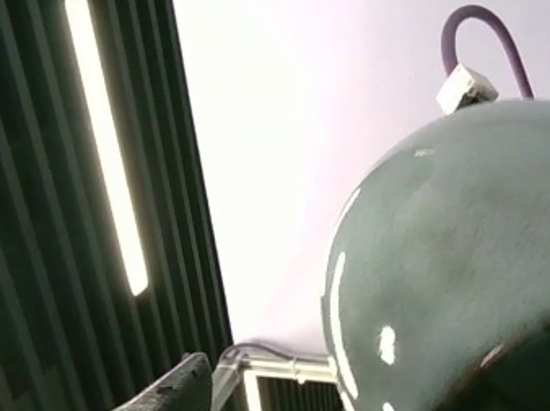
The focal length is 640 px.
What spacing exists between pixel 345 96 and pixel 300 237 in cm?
21.2

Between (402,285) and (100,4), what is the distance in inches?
97.34

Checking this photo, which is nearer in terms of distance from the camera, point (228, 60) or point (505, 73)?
point (505, 73)

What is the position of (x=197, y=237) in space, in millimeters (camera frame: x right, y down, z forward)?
(-334, 147, 2846)

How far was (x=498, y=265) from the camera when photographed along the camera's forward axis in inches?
4.56

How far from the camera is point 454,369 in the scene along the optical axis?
4.43 inches

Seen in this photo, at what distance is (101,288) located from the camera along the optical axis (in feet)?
7.262

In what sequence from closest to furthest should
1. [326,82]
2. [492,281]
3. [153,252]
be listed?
[492,281] → [326,82] → [153,252]

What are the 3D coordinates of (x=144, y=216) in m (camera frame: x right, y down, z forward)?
(-0.500, 0.049, 2.535)

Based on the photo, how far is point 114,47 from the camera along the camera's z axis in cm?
242.9

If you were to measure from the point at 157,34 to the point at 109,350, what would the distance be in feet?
4.246

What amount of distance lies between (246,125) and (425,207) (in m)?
0.753

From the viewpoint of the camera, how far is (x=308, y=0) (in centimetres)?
79.5

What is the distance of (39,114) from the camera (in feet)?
6.886

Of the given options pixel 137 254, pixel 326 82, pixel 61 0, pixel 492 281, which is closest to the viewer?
pixel 492 281

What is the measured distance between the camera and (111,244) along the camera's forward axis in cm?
231.1

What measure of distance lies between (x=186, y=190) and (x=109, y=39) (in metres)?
0.685

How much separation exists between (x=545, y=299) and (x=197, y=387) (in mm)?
64

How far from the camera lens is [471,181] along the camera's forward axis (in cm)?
13.2

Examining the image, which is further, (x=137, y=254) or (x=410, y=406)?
(x=137, y=254)

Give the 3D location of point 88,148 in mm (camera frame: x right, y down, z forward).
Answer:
(-623, -186, 2253)

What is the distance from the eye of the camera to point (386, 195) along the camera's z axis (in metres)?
0.145

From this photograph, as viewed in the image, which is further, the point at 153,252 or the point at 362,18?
the point at 153,252
